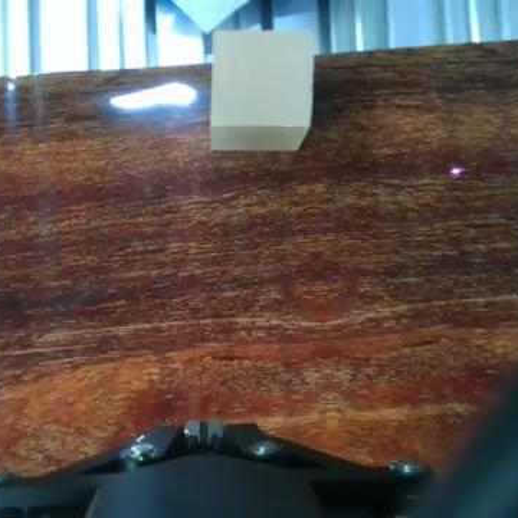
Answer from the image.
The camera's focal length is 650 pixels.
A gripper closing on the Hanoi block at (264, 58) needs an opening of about 2.3 inches.
